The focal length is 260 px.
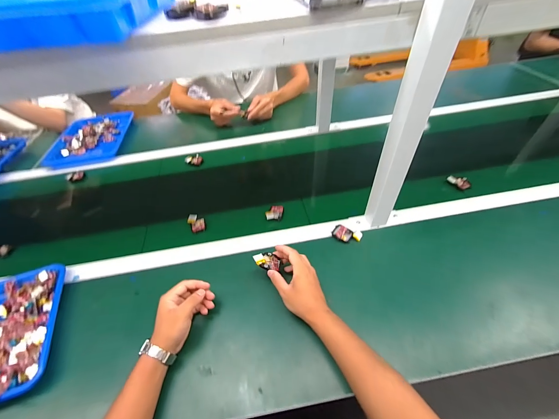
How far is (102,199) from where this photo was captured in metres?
1.254

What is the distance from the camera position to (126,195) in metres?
1.216

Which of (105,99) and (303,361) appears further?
(105,99)

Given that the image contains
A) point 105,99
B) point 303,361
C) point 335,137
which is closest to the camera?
point 303,361

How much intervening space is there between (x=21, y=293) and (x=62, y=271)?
0.240 ft

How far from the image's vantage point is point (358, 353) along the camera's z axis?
1.196 feet

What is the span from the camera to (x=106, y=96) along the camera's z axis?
6.651 ft

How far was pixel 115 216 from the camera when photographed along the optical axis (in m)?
1.242

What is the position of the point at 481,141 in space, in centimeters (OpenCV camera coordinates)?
(111.7, -37.4, 144.6)

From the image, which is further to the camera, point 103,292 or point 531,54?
point 531,54

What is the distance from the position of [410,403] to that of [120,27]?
1.810ft

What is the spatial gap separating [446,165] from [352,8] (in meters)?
1.718

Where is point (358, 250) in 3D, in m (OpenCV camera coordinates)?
(0.174, 0.092, 0.570)

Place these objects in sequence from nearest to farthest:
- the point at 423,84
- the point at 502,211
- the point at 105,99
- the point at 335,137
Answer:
1. the point at 423,84
2. the point at 502,211
3. the point at 335,137
4. the point at 105,99

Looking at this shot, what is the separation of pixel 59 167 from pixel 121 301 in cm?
63.0

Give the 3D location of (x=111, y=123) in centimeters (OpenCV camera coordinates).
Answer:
(-64.6, -33.0, 97.3)

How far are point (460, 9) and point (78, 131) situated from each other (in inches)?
43.67

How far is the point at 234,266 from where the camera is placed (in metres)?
0.533

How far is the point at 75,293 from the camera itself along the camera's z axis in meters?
0.507

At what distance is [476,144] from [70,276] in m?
1.883

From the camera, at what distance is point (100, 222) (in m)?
1.236

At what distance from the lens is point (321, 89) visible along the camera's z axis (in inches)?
30.52

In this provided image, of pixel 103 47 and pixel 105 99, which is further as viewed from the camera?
pixel 105 99
